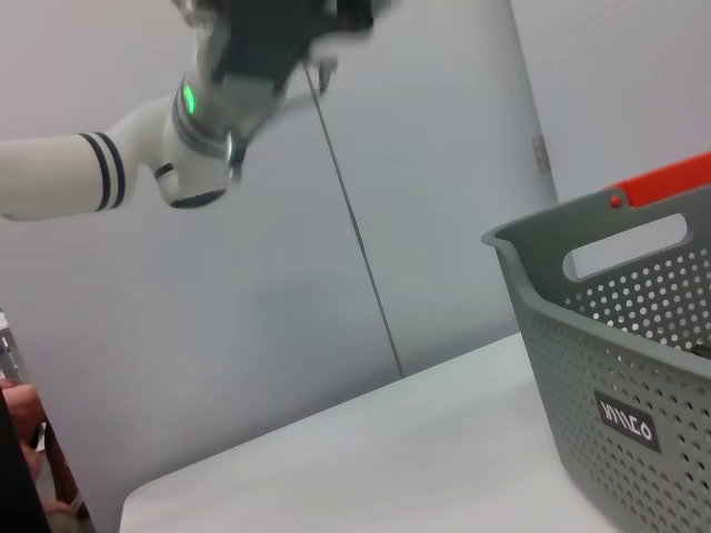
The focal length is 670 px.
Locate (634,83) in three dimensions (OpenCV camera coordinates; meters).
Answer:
(0.272, -0.186, 0.678)

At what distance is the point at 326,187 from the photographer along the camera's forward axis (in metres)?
0.816

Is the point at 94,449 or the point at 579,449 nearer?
the point at 579,449

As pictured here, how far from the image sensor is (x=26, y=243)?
755 millimetres

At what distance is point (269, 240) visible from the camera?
810mm

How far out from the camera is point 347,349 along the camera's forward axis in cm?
84.6

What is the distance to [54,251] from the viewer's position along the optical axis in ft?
2.497

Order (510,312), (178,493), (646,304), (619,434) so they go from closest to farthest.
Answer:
(619,434) → (646,304) → (178,493) → (510,312)

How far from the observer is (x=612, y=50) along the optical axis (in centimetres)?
69.2

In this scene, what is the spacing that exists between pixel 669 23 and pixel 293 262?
0.467 meters

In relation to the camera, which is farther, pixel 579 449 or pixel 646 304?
pixel 646 304

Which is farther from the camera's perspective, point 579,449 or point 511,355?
point 511,355

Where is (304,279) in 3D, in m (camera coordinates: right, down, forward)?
(-0.071, 0.012, 0.825)

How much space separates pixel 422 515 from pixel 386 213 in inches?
15.90

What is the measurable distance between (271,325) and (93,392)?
215 mm

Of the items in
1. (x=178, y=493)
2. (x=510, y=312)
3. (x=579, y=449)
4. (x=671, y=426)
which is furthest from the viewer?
(x=510, y=312)

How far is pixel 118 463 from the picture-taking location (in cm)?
79.6

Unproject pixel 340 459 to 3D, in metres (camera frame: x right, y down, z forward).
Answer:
(-0.022, 0.188, 0.671)

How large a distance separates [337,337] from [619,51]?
1.473 ft

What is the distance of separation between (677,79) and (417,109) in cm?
30.2

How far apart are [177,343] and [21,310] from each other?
0.172m

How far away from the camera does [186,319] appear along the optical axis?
797 mm

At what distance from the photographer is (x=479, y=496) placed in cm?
52.9
